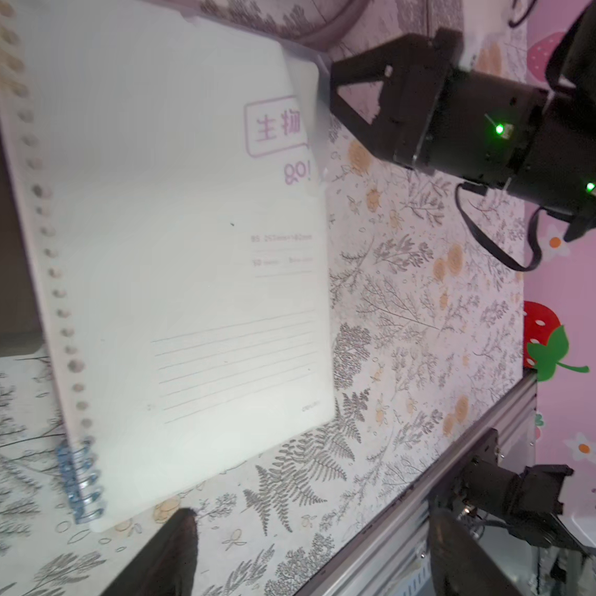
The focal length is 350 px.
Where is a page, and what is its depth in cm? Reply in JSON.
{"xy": [165, 166], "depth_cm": 20.9}
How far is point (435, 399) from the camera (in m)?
0.449
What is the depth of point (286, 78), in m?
0.259
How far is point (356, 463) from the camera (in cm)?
35.7
